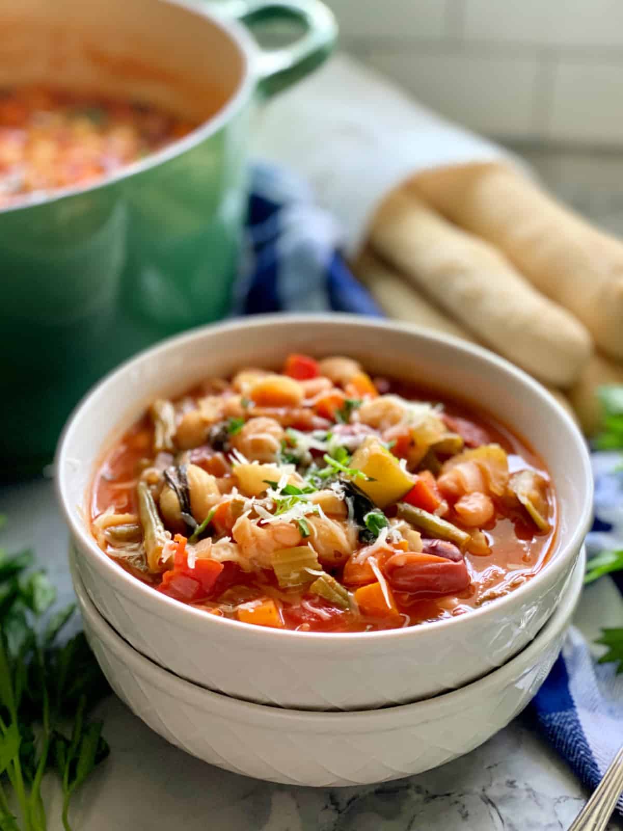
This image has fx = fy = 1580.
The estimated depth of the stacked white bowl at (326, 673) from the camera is 0.424 meters.
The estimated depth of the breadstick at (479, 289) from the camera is 0.636 meters.
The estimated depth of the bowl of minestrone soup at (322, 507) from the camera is 0.466 meters.
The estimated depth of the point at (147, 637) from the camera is 0.442 meters.
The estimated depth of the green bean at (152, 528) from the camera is 0.473 meters.
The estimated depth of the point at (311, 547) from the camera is 0.453 meters.
